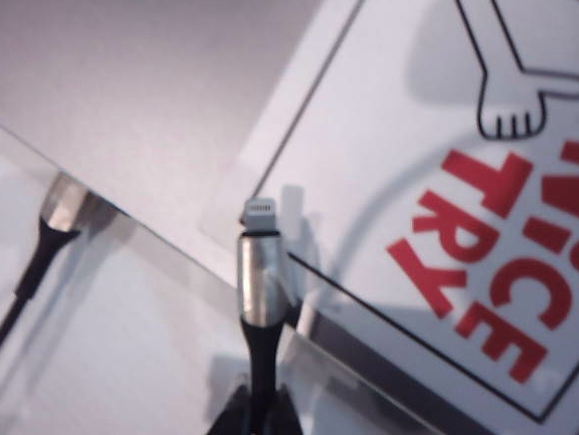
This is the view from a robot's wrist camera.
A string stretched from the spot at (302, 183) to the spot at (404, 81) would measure 3.2 centimeters.
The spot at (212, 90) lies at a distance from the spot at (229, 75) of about 0.6 centimeters.
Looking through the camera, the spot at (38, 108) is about 13.0 centimeters away.
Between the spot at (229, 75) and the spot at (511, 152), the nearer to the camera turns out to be the spot at (511, 152).
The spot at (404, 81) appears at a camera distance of 9.9 centimeters.
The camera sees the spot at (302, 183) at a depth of 10.5 centimeters.
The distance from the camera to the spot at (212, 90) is 11.4 centimeters.
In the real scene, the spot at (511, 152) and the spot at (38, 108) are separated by 12.4 centimeters, point to point.
